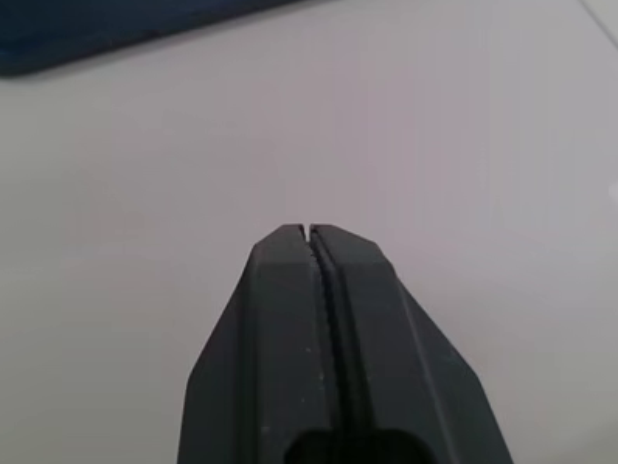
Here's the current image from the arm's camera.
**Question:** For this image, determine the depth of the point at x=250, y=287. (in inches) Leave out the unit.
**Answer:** 2.9

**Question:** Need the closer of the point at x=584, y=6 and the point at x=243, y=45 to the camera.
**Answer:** point at x=243, y=45

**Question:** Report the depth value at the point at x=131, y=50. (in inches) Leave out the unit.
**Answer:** 7.2

